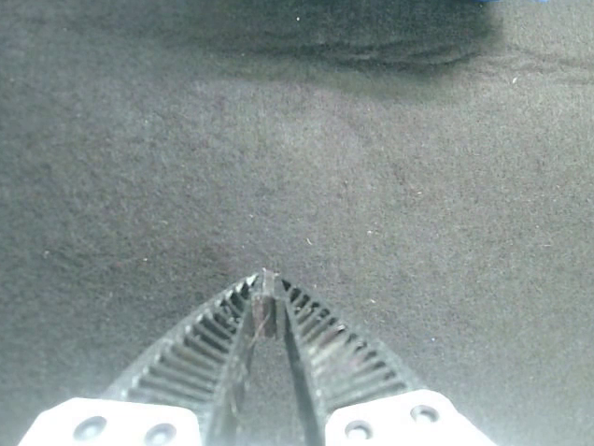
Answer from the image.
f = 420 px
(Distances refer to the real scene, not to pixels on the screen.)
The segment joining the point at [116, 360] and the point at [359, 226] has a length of 9.8 cm.
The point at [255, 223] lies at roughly 15.8 cm from the camera.
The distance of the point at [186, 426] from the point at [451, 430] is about 4.5 cm.
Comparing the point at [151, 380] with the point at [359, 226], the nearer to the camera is the point at [151, 380].
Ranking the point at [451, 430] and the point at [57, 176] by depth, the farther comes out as the point at [57, 176].
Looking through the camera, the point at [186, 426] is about 7.2 cm away.
